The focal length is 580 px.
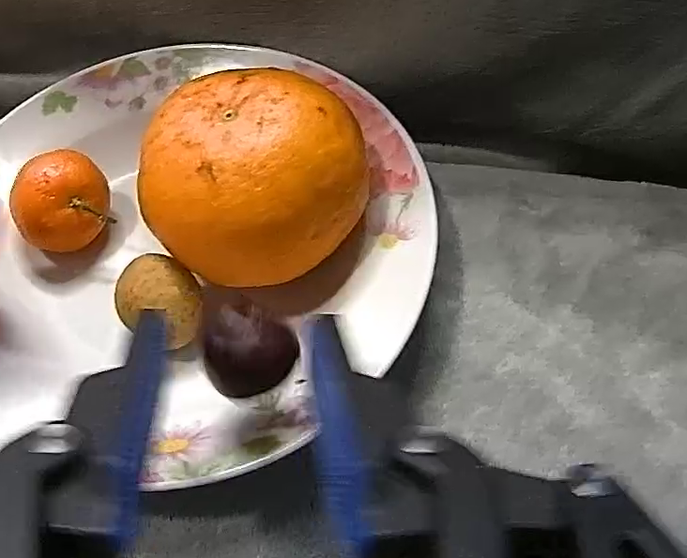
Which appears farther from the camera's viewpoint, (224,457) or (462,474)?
(224,457)

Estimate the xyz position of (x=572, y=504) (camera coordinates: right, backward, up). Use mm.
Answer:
(34, -76, -34)

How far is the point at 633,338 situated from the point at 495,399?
0.180 feet

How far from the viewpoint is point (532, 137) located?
8.65 inches

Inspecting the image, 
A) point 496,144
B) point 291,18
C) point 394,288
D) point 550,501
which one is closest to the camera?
point 550,501

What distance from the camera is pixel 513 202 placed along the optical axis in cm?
21.4

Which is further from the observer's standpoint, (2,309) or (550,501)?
(2,309)

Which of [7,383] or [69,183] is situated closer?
[7,383]

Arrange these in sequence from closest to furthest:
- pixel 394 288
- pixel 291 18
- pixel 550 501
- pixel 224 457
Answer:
pixel 550 501 → pixel 224 457 → pixel 394 288 → pixel 291 18

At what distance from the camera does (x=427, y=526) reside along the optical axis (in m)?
0.075

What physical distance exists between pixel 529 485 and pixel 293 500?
0.299ft

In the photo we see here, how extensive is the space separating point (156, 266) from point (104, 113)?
0.299 ft

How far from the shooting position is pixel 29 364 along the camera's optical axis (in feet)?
0.531

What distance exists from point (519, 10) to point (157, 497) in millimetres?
191

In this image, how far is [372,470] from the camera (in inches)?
3.27

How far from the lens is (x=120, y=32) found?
21.6cm

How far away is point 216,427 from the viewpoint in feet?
0.485

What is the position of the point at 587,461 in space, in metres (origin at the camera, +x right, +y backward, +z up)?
(0.076, -0.160, -0.057)

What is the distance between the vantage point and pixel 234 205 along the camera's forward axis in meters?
0.148

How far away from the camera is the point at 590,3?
0.545ft

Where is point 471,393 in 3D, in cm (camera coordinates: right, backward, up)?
(4.0, -17.4, -3.6)

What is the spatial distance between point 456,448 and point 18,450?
2.55 inches

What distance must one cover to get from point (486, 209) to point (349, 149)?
0.243ft
